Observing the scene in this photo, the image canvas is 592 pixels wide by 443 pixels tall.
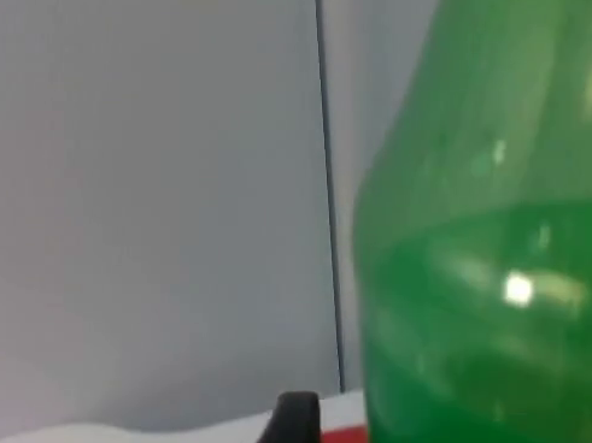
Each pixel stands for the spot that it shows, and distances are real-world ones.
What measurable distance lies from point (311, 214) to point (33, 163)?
11.8 centimetres

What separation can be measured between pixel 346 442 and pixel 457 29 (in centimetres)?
18.4

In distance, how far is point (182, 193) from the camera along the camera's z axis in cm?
31.3

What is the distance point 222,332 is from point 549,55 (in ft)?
0.644

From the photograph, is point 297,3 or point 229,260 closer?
point 297,3

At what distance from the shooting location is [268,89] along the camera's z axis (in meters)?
0.310

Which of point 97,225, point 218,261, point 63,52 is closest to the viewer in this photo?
point 63,52

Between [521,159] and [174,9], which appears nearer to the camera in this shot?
[174,9]

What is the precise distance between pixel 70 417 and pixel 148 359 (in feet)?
0.138

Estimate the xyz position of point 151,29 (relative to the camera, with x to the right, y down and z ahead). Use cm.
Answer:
(-5.5, -7.4, 28.9)

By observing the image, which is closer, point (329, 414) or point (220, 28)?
point (220, 28)

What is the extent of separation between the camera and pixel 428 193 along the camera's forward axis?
1.147 feet

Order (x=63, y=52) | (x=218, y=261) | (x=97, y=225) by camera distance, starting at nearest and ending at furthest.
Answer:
(x=63, y=52) < (x=97, y=225) < (x=218, y=261)

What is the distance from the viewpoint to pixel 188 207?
31.6cm

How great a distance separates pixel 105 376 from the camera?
1.080ft

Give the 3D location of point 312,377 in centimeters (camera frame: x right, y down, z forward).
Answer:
(0.8, 7.7, 36.1)

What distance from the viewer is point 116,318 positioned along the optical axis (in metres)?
0.322

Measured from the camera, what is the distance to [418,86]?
331 mm

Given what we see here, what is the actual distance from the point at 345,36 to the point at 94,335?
6.54 inches

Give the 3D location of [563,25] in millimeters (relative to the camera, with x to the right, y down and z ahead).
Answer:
(121, -89, 336)

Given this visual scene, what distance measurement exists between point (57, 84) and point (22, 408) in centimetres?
14.0

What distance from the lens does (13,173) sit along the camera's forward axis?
0.290 m

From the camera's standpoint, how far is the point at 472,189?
351 millimetres
